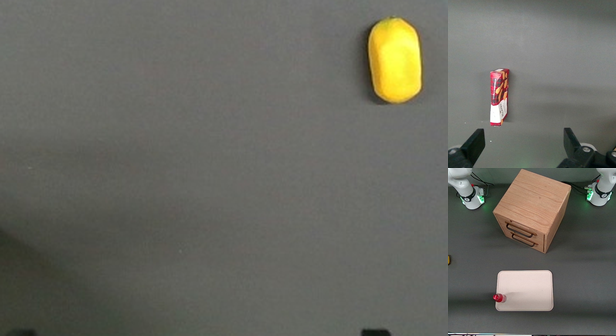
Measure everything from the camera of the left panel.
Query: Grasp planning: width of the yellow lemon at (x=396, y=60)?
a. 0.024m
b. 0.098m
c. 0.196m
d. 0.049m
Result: d
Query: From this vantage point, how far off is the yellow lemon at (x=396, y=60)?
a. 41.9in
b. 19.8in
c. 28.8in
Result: b
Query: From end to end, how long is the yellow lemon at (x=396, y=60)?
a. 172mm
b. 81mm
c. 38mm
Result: b
